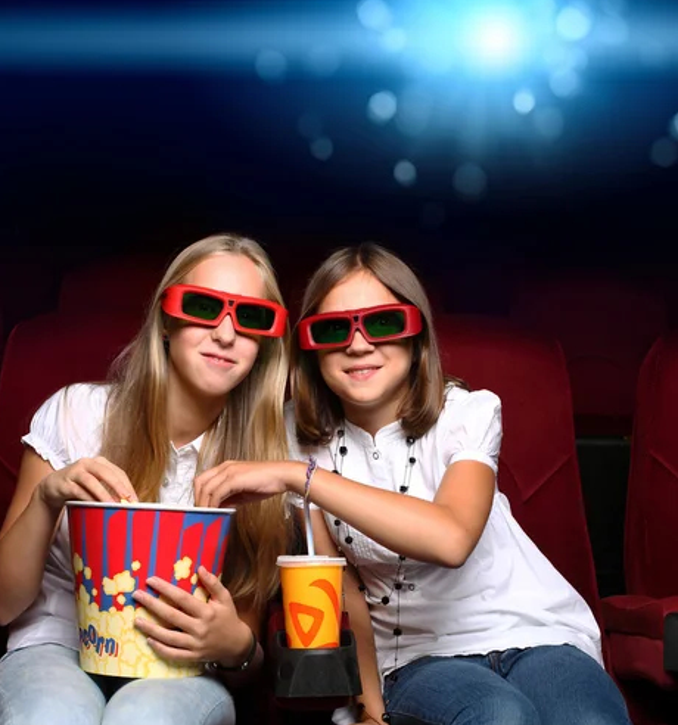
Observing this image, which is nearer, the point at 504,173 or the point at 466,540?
the point at 466,540

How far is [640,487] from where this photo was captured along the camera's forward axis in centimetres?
182

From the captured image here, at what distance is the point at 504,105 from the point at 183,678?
2410mm

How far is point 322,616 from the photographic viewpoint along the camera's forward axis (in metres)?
1.24

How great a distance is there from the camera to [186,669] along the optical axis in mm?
1270

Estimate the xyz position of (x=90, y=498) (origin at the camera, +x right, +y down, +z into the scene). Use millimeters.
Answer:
(-267, 146, 1261)

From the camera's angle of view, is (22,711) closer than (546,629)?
Yes

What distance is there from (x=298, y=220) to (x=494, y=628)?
206cm

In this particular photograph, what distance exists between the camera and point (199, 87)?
338cm

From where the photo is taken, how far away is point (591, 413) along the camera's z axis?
2849 millimetres

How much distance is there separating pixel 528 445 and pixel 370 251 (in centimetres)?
38

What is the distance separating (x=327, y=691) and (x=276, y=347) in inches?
20.7

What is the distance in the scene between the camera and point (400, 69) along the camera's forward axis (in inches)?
131

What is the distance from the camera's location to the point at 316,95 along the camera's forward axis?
3352mm

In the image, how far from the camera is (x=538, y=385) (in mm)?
1757

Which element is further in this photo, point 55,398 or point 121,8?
point 121,8

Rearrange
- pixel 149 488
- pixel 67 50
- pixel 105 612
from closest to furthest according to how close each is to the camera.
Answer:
pixel 105 612, pixel 149 488, pixel 67 50

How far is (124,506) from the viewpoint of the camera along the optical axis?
3.75 ft

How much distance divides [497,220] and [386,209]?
1.08 feet

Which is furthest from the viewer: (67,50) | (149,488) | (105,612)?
(67,50)

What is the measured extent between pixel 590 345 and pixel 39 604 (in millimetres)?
1899

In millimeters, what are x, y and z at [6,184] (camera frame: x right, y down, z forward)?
(-918, -491, 3243)

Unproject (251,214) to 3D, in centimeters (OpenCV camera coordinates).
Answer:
(-26, -43, 342)
